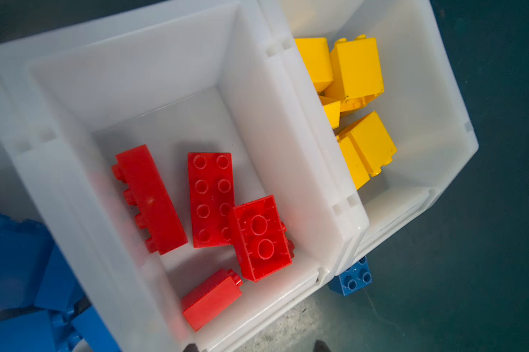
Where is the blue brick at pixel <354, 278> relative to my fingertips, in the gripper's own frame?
It's 88 mm right, 62 mm down and 101 mm forward in the gripper's frame.
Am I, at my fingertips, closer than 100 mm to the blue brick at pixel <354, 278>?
no
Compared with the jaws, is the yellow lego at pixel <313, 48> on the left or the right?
I'm going with right.
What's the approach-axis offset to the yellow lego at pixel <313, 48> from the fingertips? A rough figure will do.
152 mm from the fingertips.
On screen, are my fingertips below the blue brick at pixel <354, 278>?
Yes.
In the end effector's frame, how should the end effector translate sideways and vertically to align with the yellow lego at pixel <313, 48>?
You'd move 47 mm right and 104 mm up.
